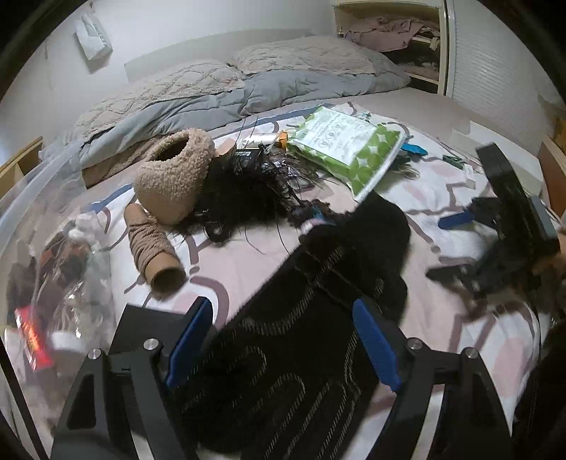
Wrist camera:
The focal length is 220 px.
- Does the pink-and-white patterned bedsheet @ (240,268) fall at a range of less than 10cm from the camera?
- no
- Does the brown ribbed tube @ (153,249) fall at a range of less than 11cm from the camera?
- no
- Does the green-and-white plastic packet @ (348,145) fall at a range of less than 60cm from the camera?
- yes
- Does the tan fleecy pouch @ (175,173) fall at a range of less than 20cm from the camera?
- no
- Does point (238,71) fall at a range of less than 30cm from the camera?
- no
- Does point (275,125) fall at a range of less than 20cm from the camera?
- no
